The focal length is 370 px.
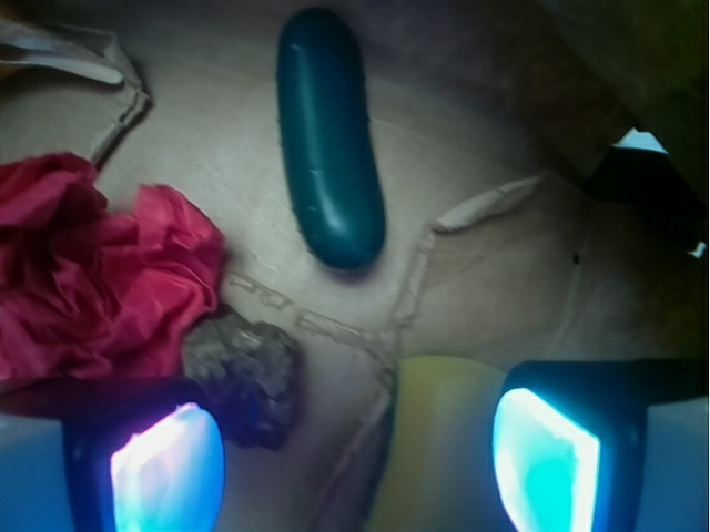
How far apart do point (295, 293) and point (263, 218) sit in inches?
0.98

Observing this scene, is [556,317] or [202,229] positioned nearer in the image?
[202,229]

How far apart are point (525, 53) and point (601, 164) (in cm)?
4.0

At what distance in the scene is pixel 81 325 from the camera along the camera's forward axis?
0.243 ft

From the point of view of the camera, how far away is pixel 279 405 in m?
0.087

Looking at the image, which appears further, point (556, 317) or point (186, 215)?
point (556, 317)

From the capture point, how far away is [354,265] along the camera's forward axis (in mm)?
92

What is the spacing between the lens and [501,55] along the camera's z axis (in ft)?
0.329

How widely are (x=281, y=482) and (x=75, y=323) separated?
0.073 meters

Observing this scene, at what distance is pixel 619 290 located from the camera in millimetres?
100

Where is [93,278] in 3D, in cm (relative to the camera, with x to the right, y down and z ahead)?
(-5.4, 0.2, 7.9)

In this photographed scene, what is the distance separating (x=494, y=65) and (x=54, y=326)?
0.130 meters

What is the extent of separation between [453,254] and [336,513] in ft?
0.274

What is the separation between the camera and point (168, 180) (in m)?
0.112

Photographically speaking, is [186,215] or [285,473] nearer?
[186,215]

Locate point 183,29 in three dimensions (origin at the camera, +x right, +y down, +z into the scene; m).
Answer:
(-0.050, -0.079, 0.113)

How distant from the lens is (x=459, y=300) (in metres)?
0.108

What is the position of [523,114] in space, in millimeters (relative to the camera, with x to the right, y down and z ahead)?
(57, -48, 109)

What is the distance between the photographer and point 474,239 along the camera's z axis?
107mm

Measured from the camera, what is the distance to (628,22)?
5.5 cm
